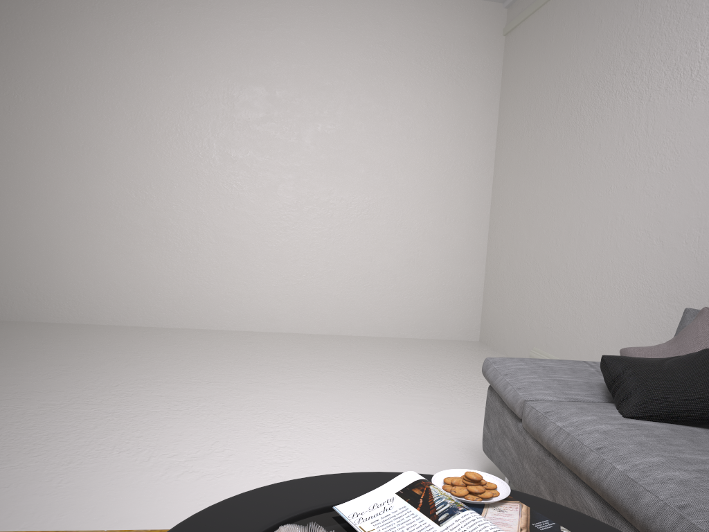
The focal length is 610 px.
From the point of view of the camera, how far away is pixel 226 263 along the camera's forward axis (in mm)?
5499

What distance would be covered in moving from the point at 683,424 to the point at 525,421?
487 mm

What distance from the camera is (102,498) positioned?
213 cm

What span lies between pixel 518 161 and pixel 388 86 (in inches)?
54.6

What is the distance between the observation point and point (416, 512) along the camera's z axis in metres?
1.14

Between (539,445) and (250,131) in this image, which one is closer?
(539,445)

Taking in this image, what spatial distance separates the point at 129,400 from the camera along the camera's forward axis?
327 centimetres

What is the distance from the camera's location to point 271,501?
1.20 meters

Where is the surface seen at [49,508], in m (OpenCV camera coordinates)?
(-1.09, 0.80, 2.04)

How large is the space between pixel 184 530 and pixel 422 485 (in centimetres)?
45

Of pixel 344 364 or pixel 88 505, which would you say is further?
pixel 344 364

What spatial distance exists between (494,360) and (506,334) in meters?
2.87

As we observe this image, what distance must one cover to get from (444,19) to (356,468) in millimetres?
4479

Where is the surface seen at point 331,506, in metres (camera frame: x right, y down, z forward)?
(-0.09, 0.47, 1.21)

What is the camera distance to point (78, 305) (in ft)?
17.4

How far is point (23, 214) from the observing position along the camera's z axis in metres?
5.18

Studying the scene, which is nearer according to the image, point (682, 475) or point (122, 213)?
point (682, 475)

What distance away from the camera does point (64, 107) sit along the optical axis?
5180 mm

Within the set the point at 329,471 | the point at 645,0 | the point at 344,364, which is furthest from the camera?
the point at 344,364

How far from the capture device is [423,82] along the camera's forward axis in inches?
224

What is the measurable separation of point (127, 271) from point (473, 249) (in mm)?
3153

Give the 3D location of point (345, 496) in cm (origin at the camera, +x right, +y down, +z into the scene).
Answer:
(-7, 47, 125)

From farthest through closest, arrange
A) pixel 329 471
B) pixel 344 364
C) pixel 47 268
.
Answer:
pixel 47 268 > pixel 344 364 > pixel 329 471
